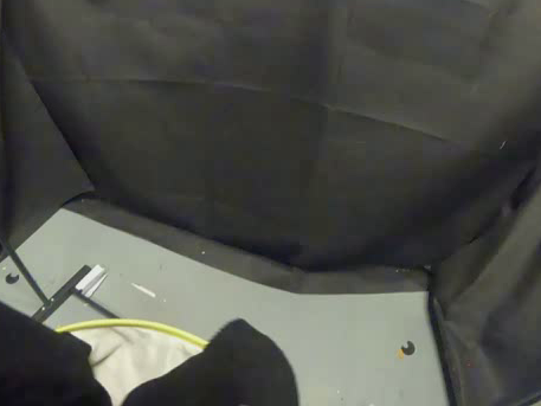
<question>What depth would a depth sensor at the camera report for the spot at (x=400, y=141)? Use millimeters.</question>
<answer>856</answer>
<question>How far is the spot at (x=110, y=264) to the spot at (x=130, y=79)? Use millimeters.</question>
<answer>571</answer>
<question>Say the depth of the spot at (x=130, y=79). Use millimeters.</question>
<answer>865</answer>
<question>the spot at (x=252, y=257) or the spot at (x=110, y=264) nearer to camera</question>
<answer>spot at (x=110, y=264)</answer>
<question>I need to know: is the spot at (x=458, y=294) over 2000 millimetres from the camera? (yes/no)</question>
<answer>No.</answer>
